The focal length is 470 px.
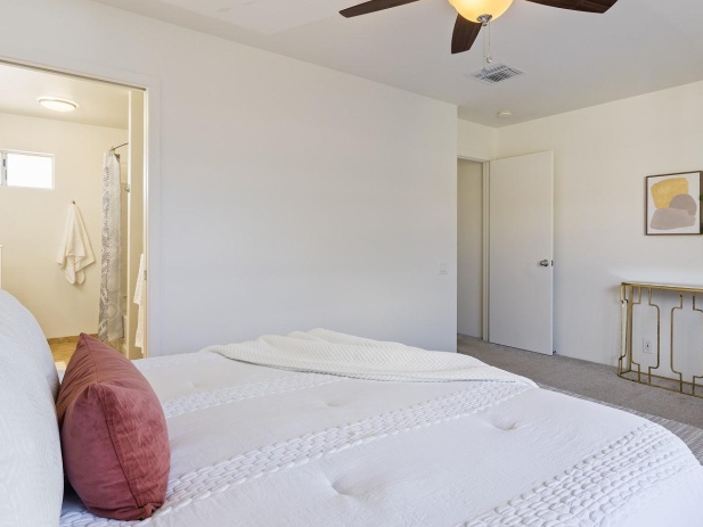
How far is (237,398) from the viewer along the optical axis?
151cm

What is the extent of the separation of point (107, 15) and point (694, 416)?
4.42 metres

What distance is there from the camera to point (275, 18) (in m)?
2.77

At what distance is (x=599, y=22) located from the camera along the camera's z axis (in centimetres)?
272

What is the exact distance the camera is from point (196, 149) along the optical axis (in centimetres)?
300

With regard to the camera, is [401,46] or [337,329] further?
[337,329]

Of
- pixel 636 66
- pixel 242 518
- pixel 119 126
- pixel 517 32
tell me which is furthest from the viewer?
pixel 119 126

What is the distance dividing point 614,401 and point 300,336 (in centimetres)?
250

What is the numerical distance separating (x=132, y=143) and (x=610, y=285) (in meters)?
4.27

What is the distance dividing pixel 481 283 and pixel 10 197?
5173 mm

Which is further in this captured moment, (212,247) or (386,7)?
(212,247)

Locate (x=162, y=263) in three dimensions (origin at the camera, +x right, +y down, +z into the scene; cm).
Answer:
(-114, 0, 289)

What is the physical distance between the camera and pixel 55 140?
16.7ft

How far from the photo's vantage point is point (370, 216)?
388cm

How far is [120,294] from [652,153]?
486cm

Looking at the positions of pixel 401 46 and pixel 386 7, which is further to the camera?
pixel 401 46

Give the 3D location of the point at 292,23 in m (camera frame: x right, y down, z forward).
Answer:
(-0.36, -1.47, 2.83)

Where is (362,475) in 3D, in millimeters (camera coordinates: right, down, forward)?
(26, 453, 1031)

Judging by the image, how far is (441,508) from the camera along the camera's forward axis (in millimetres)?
894

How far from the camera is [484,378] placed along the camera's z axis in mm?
1675

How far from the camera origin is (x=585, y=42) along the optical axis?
301 centimetres

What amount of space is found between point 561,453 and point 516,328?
13.6ft

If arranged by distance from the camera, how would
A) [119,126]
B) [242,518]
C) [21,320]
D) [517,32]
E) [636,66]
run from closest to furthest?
[242,518] < [21,320] < [517,32] < [636,66] < [119,126]
